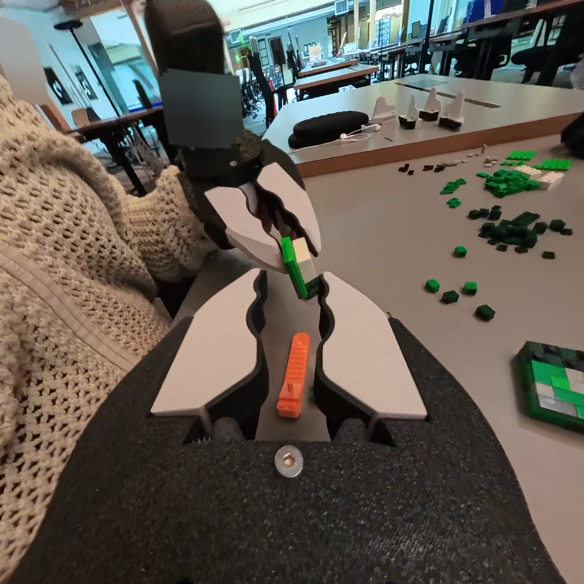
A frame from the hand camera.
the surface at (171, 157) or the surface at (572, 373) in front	the surface at (572, 373)
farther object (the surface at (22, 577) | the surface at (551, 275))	the surface at (551, 275)
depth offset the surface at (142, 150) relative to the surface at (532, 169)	285cm
